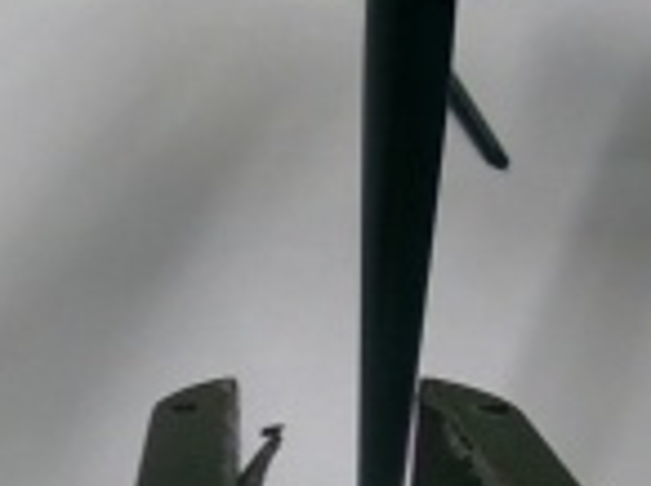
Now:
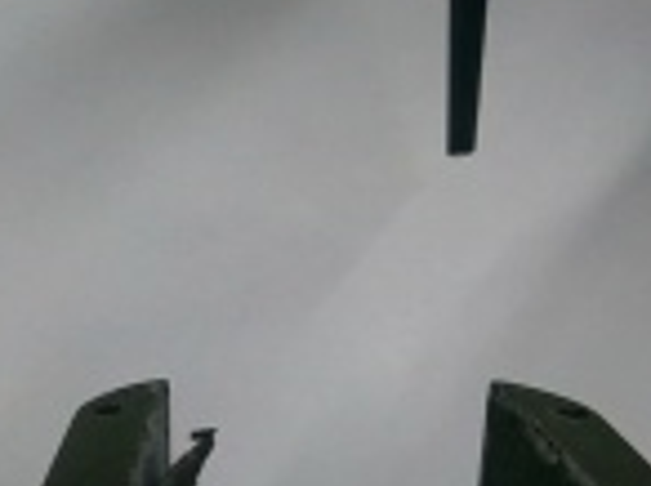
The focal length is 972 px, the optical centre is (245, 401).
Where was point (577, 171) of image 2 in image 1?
[304, 355]
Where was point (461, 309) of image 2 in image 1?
out of view
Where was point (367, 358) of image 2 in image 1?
out of view
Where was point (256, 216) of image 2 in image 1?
out of view
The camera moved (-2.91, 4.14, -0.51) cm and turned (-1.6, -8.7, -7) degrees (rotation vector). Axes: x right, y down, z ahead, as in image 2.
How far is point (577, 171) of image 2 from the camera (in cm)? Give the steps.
In image 1: (304, 355)
Lens distortion: small
With the camera's turn undone = (304, 355) rotated by (1.6, 8.7, 7) degrees = (462, 343)
Shift in y = 343 - 171 = 172 px
Pixels from centre = 343 - 401 = -58 px
Depth = (focal length * move down - pixels from centre * move ahead) / shift = (972 * 4.14 - (-58) * (-0.51)) / 172 = (4024.08 - 29.58) / 172 = 3994.5 / 172 = 23.2 cm
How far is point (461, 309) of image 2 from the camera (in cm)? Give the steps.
In image 1: out of view, so can't triangulate
Depth by eye ~ 20.8 cm
